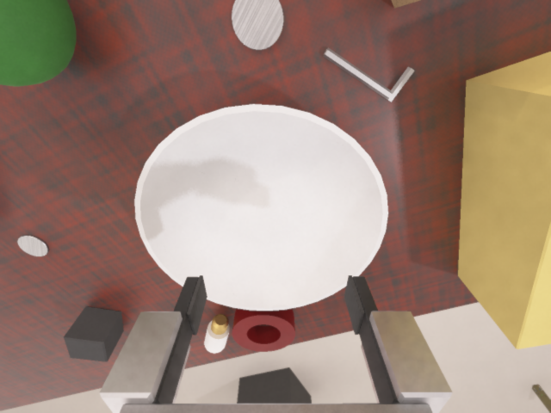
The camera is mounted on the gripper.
A string stretched from the bowl at (262, 206) to the plug at (217, 333) would measure 0.14 meters.
The distance from the camera to the plug at (217, 333) is 0.24 meters.
distance from the coin at (257, 22) to the block at (95, 334) is roughly 0.27 meters
Judging by eye, the bowl at (262, 206) is 0.18 meters from the camera.
The depth of the coin at (257, 22) is 0.13 meters.
The photo places the block at (95, 334) at a depth of 0.23 meters.
Between the surface at (442, 282) and the hex key at (367, 77), the one more in the foreground is the hex key at (367, 77).
Taking depth into account, the hex key at (367, 77) and the surface at (442, 282) are 0.19 meters apart.
